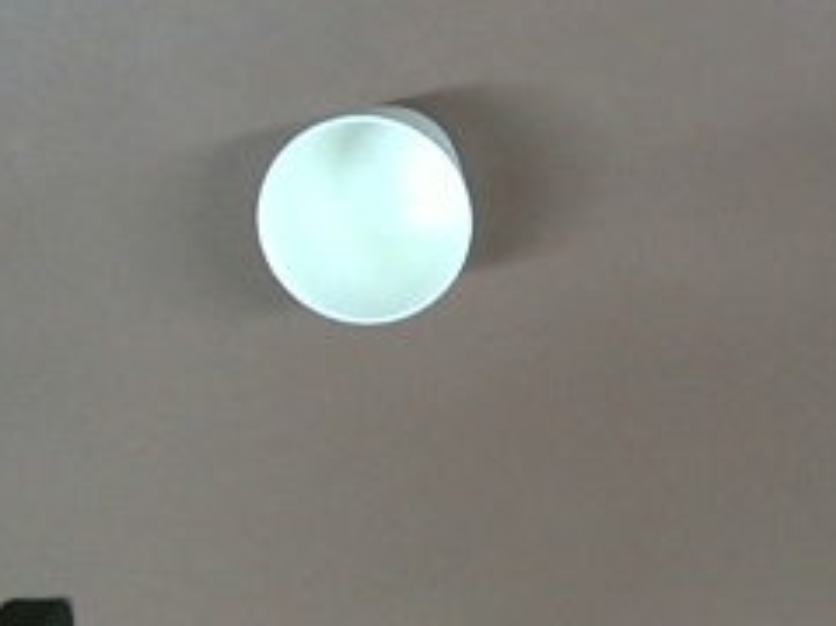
- Can I get the width of the cup located at x=365, y=201 (mm)?
- Close to 77mm.
- what is distance of the cup located at x=365, y=201 to the camera
(Unit: mm)
- Around 485mm.
